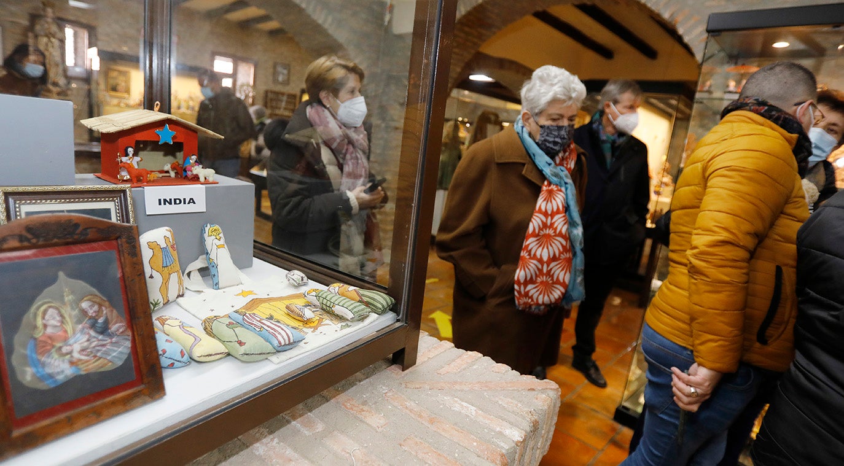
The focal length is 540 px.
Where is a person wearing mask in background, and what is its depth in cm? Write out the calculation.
Position in the image: (517, 229)
Edge pixels: (500, 361), (543, 67)
Apparent size = sqrt((543 - 500)^2 + (361 - 67)^2) = 297 px
Actual size: about 90.2 cm
Depth = focal length * actual size / apparent size = 540 * 90.2 / 297 = 164.0 cm
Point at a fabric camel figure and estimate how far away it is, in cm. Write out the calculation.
Position in the image: (164, 263)
Edge pixels: (157, 229), (169, 301)
Apparent size = sqrt((169 - 157)^2 + (301 - 229)^2) = 73 px
Actual size: about 13.2 cm
Depth = focal length * actual size / apparent size = 540 * 13.2 / 73 = 97.6 cm
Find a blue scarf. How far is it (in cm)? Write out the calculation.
Position in the image: (570, 211)
Edge pixels: (520, 118), (582, 299)
Apparent size = sqrt((582 - 520)^2 + (299 - 118)^2) = 191 px
Actual size: about 58.7 cm
Depth = focal length * actual size / apparent size = 540 * 58.7 / 191 = 166.0 cm
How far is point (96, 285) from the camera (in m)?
0.72
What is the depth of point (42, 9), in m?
1.12
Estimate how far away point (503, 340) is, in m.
1.71
